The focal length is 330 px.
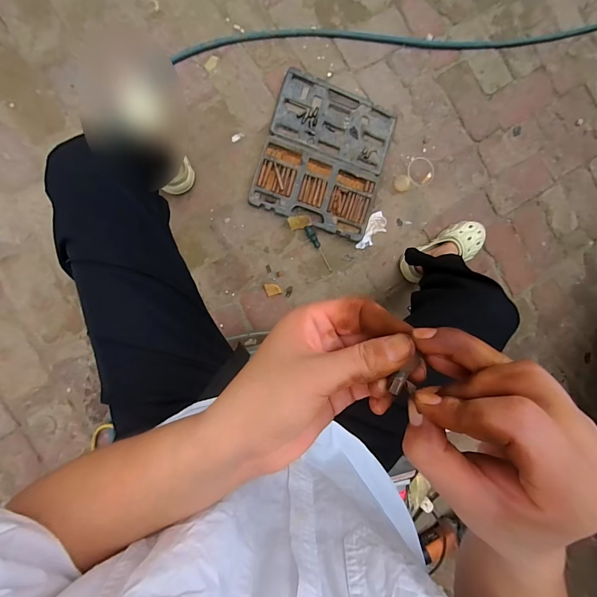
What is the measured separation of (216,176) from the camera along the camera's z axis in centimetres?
89.5

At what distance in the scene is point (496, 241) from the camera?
3.415 ft

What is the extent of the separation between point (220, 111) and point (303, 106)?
0.226 meters

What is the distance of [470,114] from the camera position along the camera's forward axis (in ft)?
3.358

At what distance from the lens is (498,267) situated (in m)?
1.048

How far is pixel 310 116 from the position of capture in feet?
3.016

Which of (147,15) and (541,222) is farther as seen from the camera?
(541,222)

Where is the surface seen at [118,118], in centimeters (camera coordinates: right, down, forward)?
(-42.9, -42.9, 79.8)

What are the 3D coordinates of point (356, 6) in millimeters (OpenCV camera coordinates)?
(165, -829, 950)

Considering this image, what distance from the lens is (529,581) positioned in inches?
7.73

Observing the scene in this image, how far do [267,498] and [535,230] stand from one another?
3.851 feet

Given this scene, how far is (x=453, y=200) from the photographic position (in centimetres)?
102.3

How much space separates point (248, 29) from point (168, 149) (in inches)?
15.70

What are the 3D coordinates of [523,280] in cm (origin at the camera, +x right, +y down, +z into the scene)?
(71.3, -5.6, 106.0)

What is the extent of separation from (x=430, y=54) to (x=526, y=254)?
0.675 meters

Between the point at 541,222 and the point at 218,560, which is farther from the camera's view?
the point at 541,222

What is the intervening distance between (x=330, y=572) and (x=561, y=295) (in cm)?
121.2

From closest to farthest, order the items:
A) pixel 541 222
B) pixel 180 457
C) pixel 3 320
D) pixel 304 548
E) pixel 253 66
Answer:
pixel 180 457 → pixel 304 548 → pixel 3 320 → pixel 253 66 → pixel 541 222

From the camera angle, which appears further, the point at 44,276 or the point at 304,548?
the point at 44,276

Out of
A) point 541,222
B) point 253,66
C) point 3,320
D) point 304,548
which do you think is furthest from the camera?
point 541,222

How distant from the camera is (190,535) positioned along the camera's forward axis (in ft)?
0.671

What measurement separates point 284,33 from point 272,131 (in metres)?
0.286

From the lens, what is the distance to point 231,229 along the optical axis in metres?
0.905
